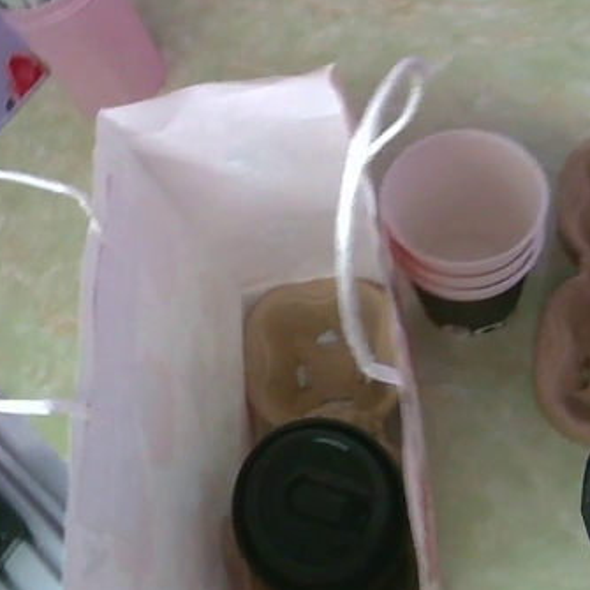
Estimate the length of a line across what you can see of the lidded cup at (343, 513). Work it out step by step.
Real size ~ 8.4 cm
Opposite edges: (233, 517), (405, 511)
Size in the image = sqrt((405 - 233)**2 + (517 - 511)**2) = 172 px
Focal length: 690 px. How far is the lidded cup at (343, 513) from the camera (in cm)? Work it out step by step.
Distance from the camera = focal length * real size / size in the image = 690 * 8.4 / 172 = 33.7 cm
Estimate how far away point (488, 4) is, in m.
0.63
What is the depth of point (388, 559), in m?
0.32
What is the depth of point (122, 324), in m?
0.30
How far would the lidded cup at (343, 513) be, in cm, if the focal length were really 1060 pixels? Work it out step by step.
Distance from the camera = focal length * real size / size in the image = 1060 * 8.4 / 172 = 51.8 cm
